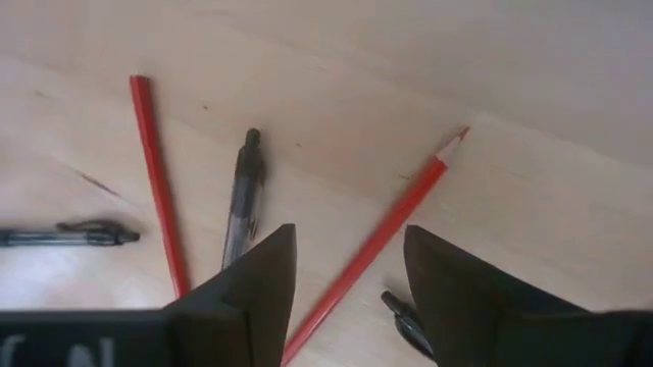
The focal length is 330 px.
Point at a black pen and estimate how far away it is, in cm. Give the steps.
Pixel: (250, 166)
Edges: (232, 197), (259, 201)
Size in pixels = √((259 - 232)² + (201 - 197)²) = 27 px
Actual size ≈ 1.2 cm
Depth = focal length · actual size / size in pixels = 330 · 1.2 / 27 = 14.7 cm
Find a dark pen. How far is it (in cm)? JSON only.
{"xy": [103, 233], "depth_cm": 18.2}
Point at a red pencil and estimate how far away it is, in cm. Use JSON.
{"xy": [395, 217], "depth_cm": 14.1}
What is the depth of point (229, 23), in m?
0.137
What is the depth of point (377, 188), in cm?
14.2
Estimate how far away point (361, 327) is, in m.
0.165
